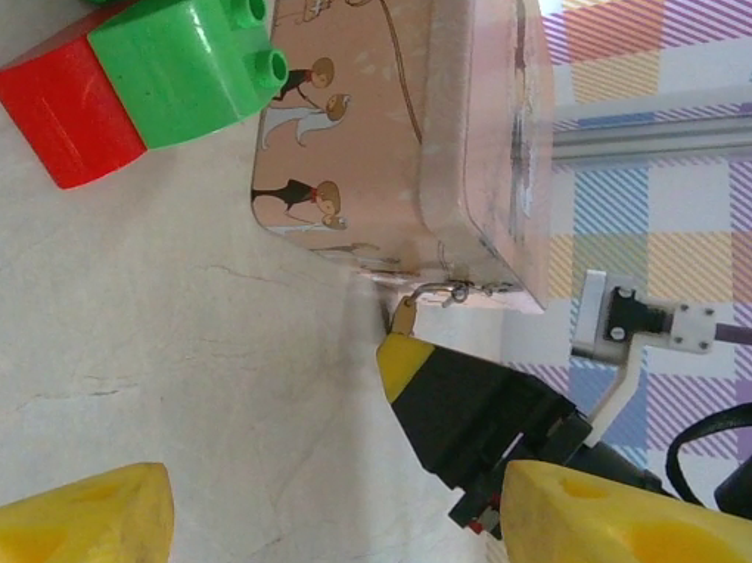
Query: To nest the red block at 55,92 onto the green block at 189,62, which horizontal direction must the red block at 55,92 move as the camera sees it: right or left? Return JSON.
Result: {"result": "right"}
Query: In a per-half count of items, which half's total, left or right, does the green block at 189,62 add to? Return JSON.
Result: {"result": "left"}
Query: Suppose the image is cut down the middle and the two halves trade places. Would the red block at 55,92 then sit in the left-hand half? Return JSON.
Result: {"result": "no"}
